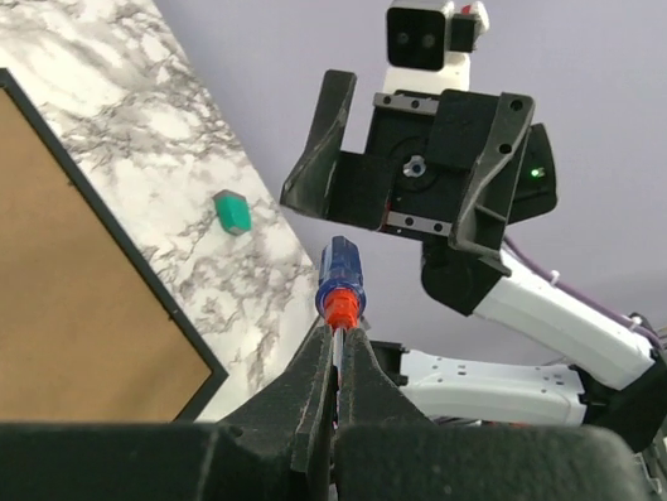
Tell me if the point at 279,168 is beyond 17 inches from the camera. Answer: Yes.
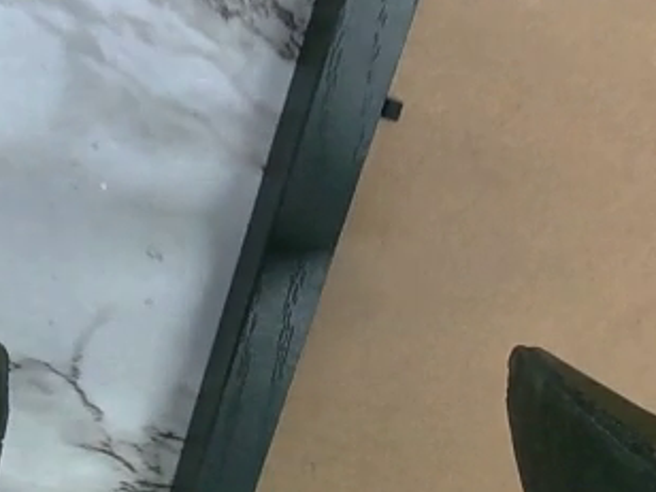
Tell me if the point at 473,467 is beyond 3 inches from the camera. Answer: Yes.
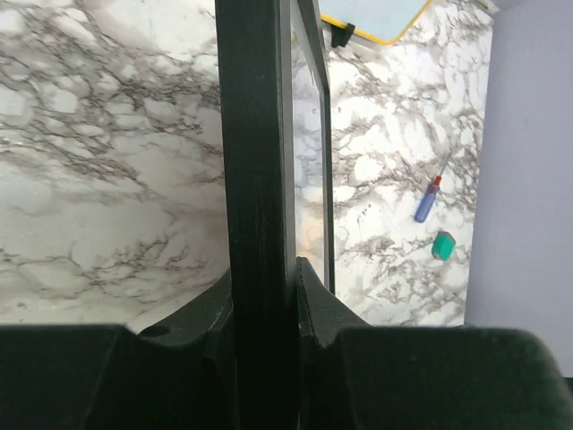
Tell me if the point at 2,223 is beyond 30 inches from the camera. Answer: No.
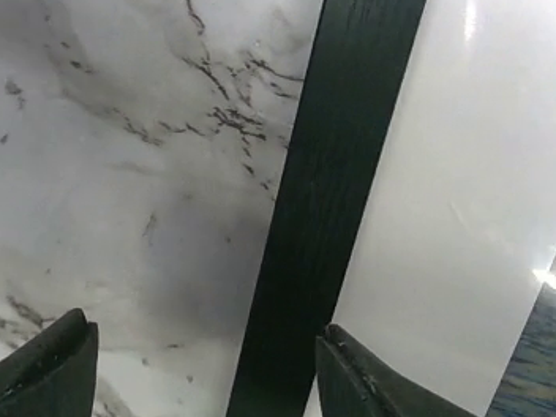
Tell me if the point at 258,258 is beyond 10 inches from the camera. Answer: No.
